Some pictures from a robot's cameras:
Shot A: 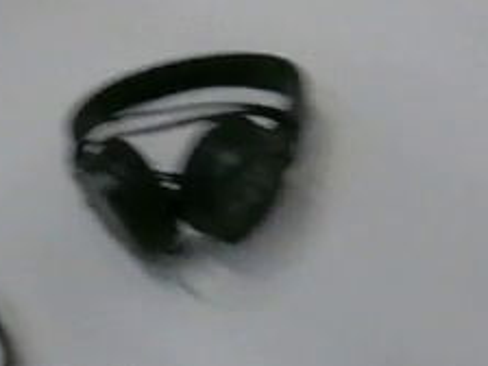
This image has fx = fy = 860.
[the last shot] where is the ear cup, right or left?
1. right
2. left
2
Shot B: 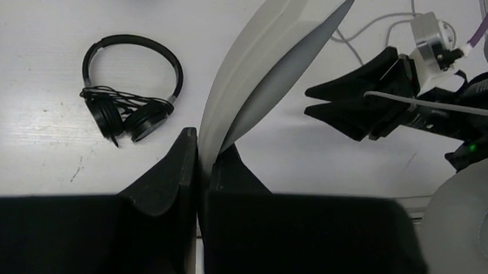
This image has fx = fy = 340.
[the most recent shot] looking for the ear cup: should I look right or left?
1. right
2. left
2
